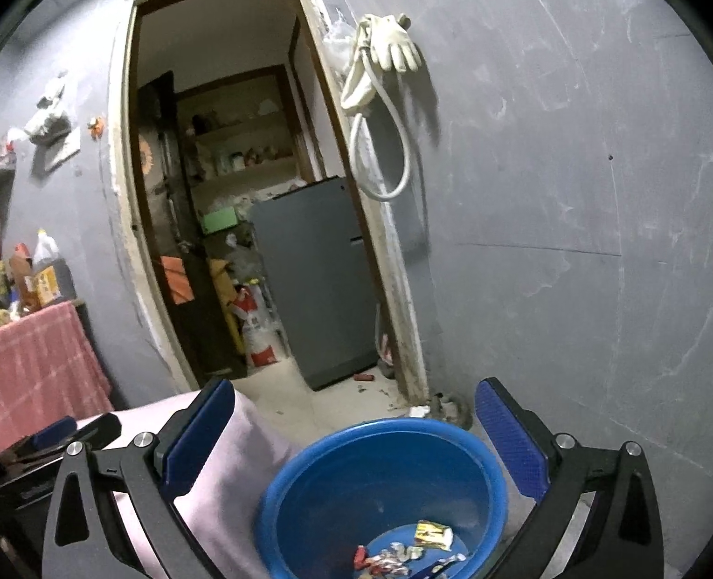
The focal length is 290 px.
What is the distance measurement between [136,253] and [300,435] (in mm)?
851

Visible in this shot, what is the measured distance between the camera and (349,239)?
119.1 centimetres

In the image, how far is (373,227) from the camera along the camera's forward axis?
84.4 cm

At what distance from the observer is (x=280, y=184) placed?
1.92 metres

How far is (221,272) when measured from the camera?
1.55 metres

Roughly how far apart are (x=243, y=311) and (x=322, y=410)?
0.80m

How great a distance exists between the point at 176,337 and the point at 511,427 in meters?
0.89

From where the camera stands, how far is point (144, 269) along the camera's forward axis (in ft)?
2.10

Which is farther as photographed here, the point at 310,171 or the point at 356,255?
the point at 310,171

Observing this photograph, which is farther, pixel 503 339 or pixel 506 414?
pixel 503 339

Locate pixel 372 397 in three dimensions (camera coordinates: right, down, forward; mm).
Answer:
(65, 436, 1098)

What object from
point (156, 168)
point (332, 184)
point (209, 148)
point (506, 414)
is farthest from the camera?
point (209, 148)

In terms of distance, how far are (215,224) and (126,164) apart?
3.610 feet

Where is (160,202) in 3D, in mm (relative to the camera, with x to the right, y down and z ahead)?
(-1103, -499, 1288)

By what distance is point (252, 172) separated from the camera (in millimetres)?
1839

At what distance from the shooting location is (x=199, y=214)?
1.73 metres

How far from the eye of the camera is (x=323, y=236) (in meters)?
1.15

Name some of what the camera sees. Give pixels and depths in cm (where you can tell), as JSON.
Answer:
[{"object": "wrappers", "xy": [403, 552]}, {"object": "blue basin", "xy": [308, 474], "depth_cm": 31.8}]
